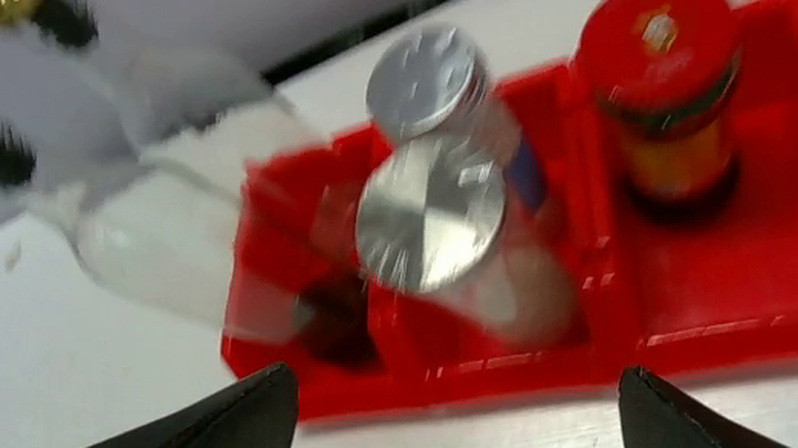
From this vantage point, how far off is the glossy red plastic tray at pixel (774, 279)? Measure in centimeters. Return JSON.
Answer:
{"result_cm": 32.7}
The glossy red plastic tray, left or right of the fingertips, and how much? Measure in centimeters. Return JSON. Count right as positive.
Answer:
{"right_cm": 16.5}
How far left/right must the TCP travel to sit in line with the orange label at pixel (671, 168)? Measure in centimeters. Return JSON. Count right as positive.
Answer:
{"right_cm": 9.7}
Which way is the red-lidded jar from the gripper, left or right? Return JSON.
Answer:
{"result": "right"}
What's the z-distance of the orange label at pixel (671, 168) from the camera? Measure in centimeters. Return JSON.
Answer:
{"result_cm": 29.2}
